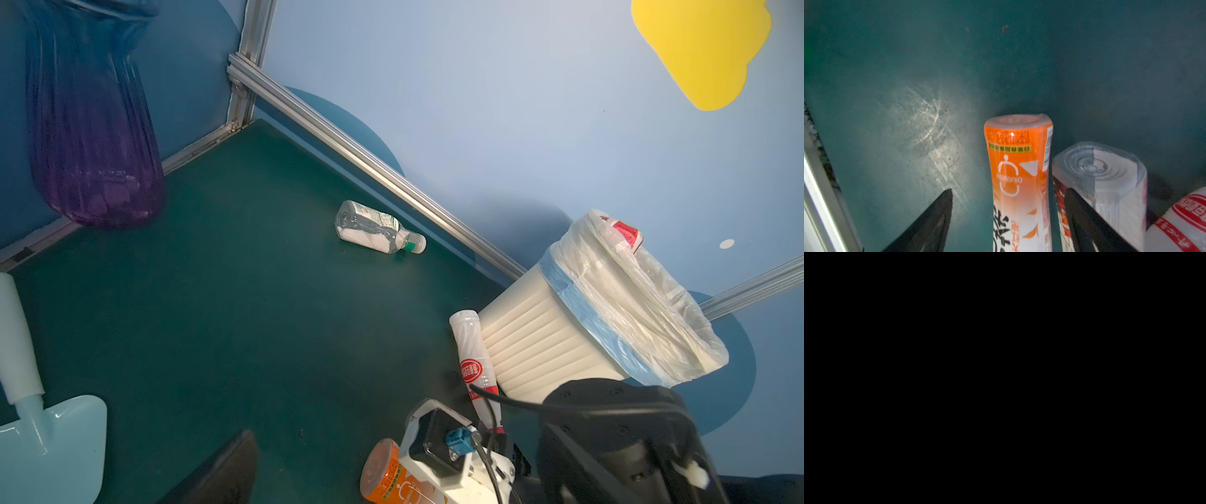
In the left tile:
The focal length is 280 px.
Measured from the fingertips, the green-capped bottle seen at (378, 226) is 17.6 inches away.
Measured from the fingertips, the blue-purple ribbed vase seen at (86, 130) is 14.6 inches away.
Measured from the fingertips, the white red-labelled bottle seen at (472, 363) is 16.1 inches away.
